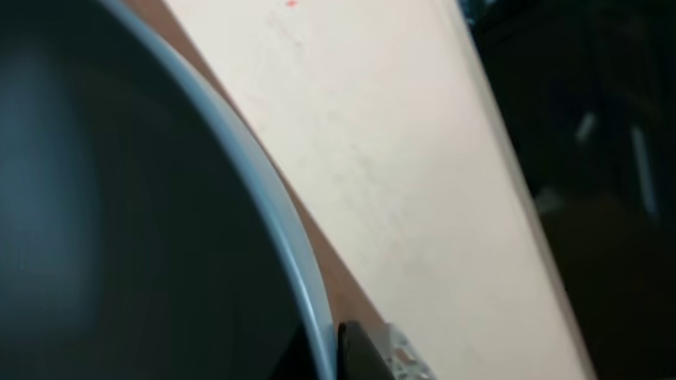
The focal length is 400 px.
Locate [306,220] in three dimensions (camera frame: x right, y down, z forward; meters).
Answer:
(-0.059, 0.057, 0.751)

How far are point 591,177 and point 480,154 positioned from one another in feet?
0.776

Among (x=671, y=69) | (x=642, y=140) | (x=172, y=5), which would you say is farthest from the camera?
(x=642, y=140)

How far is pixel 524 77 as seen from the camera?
659 millimetres

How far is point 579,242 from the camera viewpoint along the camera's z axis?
0.822m

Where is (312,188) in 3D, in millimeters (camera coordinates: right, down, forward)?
(-47, -3, 738)

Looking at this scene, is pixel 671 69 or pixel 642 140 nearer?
pixel 671 69

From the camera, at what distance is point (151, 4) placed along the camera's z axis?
0.575m

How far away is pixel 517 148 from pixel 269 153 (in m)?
0.442

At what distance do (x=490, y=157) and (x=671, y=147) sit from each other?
0.328 meters

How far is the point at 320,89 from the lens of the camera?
645 mm

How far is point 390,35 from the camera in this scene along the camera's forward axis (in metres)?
0.599

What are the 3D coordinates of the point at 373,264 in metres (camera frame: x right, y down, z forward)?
(0.072, 0.154, 0.825)

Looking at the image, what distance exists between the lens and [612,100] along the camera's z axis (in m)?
0.674

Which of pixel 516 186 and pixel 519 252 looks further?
pixel 519 252

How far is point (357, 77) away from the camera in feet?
2.075

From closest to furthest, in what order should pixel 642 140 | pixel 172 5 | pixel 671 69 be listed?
pixel 172 5 < pixel 671 69 < pixel 642 140

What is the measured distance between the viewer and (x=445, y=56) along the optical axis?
0.610 m

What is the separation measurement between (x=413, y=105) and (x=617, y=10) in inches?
12.97

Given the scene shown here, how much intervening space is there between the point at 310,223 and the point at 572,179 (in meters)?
0.498

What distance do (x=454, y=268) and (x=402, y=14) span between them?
1.635 feet

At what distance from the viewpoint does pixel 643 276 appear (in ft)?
2.819

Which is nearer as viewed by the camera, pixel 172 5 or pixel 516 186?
pixel 172 5
